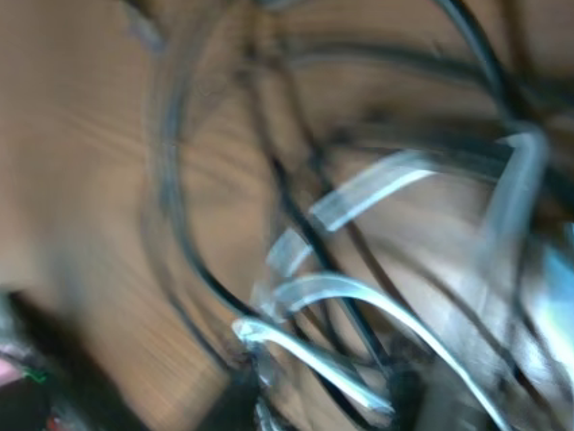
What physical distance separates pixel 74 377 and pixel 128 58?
292 mm

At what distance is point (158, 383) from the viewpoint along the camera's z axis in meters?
0.293

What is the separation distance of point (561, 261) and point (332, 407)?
0.109 m

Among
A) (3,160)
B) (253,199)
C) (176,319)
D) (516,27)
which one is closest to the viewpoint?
(516,27)

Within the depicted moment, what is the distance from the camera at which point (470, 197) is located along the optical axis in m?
0.116

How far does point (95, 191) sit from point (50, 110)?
3.23 inches

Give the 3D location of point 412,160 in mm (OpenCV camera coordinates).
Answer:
(37, -16, 127)

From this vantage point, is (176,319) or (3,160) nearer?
(176,319)

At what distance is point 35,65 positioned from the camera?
33.7 cm

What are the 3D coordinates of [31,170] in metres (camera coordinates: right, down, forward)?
(-0.225, -0.039, 0.397)

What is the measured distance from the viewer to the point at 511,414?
111 millimetres

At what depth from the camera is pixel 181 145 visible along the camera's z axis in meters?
0.214

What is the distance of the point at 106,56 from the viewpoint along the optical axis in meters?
0.252

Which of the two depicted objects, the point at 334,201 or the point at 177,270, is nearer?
the point at 334,201

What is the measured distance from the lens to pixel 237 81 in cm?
17.6

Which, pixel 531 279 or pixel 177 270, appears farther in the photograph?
pixel 177 270

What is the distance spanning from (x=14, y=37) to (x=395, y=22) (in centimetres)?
35.3

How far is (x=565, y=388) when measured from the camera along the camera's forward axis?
10.2 cm

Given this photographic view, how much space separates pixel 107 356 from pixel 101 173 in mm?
155

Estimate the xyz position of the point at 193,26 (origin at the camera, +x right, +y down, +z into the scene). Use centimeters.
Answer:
(-4.0, -8.1, 18.9)

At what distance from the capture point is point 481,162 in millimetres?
112

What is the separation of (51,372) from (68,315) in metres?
0.051

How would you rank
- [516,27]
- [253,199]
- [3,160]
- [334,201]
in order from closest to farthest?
[516,27], [334,201], [253,199], [3,160]
